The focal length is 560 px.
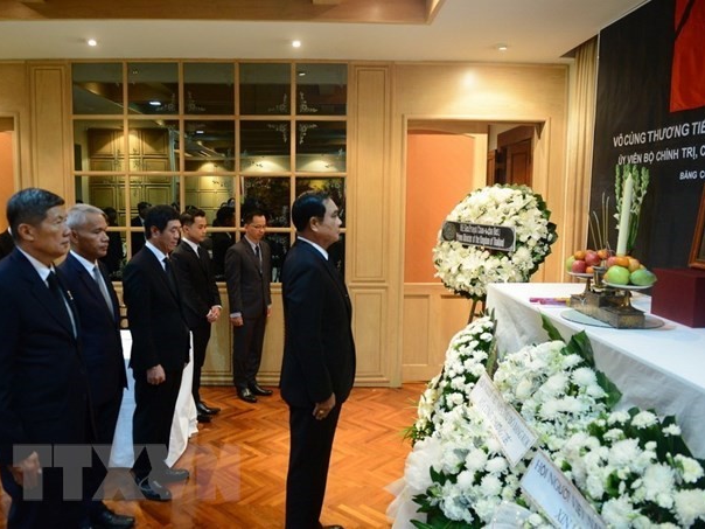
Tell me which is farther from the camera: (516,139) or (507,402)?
(516,139)

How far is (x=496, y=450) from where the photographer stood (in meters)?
1.47

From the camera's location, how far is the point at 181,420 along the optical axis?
11.2ft

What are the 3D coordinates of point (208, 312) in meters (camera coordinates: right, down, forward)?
(-1.03, 0.34, 3.99)

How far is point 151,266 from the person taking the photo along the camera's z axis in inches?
110

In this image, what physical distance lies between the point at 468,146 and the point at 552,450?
411cm

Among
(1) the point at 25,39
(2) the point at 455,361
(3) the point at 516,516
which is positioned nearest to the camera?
(3) the point at 516,516

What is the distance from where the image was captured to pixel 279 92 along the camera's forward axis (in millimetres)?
4680

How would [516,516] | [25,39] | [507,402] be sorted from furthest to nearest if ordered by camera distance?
[25,39], [507,402], [516,516]

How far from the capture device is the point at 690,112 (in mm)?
2526

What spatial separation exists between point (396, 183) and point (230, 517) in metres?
2.87

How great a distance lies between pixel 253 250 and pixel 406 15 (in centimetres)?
205

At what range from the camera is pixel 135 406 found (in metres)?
3.00

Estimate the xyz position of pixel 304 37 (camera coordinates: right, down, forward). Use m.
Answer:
(-0.35, -1.63, 4.01)

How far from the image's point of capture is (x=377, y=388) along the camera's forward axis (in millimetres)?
4791

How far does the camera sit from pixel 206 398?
451cm

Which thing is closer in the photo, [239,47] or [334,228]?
[334,228]

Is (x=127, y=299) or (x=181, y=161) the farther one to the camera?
(x=181, y=161)

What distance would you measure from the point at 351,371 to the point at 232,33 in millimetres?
2703

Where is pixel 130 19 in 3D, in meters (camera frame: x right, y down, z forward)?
(-1.45, -1.60, 3.66)

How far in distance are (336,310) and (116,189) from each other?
3.33 meters

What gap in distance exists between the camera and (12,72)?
184 inches

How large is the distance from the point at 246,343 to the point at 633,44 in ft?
10.9
